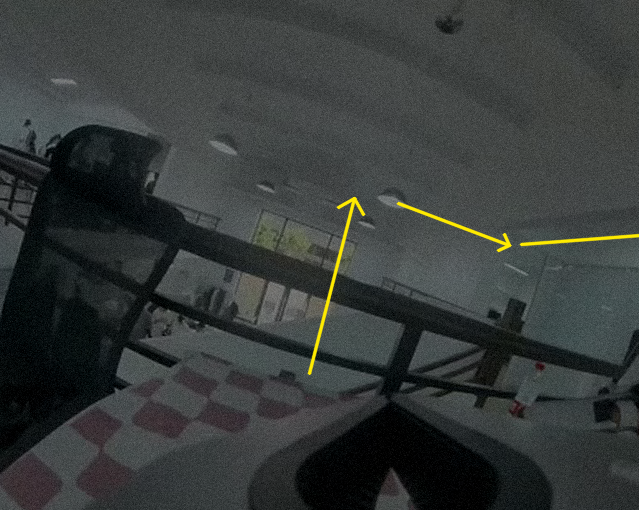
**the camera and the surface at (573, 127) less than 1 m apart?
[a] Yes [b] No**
[b]

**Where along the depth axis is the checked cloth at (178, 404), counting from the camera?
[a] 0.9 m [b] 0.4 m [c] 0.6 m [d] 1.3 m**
[b]

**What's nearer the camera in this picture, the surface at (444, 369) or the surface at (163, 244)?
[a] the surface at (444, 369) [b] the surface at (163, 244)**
[b]

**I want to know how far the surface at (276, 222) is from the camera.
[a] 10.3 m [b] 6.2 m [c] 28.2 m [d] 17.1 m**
[b]

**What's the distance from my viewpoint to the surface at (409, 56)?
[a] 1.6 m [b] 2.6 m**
[b]

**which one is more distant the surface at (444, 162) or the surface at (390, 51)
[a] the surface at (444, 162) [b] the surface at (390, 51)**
[a]

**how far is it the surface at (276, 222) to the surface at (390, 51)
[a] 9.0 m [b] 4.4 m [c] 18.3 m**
[b]

